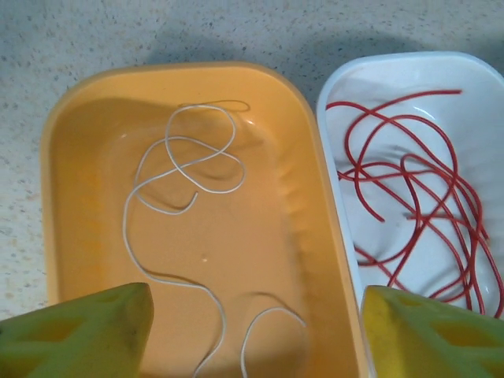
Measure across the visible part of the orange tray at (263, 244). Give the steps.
Real size ≈ 16.4 cm
Edge pixels: (45, 234), (336, 216)
Size in the image = sqrt((336 - 45)^2 + (234 - 216)^2) = 292 px
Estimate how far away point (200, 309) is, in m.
0.223
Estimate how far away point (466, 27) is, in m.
0.320
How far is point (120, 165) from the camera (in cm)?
23.1
